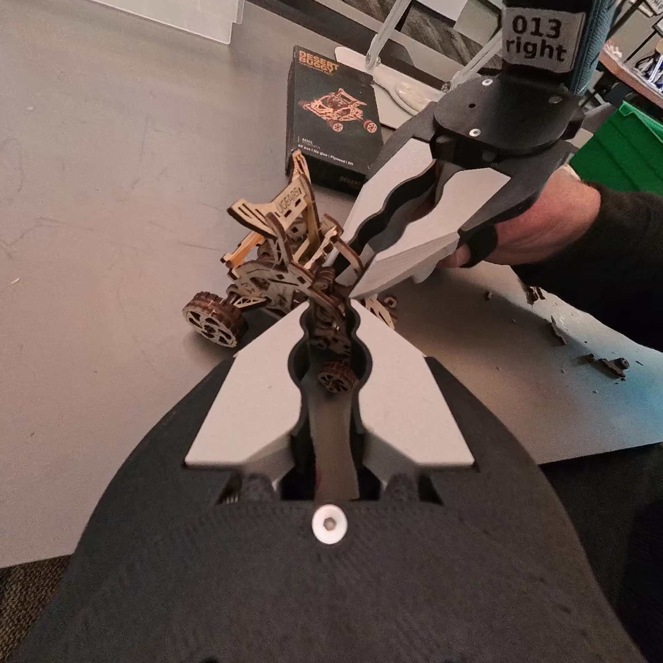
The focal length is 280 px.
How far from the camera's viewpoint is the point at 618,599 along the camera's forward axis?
17.7 cm

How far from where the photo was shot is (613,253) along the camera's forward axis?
0.693 feet

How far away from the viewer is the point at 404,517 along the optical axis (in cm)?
5.0

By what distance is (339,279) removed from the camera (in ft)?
0.71

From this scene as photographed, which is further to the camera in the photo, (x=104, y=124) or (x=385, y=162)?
(x=104, y=124)

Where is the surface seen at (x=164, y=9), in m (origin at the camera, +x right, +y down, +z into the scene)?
(-0.156, -0.301, 0.260)

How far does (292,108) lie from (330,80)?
0.259 feet

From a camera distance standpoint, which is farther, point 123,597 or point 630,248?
point 630,248

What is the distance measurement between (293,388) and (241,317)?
77 millimetres

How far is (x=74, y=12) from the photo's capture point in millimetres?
235

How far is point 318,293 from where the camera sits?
13.6 cm

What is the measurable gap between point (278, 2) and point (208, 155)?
0.37 metres

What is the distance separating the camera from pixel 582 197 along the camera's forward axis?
7.80 inches

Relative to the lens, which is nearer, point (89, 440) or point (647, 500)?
point (89, 440)

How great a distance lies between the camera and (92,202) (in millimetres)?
169

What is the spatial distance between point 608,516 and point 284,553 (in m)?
0.28

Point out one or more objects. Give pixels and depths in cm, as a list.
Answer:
- black box [335, 118]: 26.4 cm
- grey table [89, 179]: 17.5 cm
- buggy [283, 279]: 13.2 cm

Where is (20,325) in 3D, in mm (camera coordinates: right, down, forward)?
(-146, -3, 131)
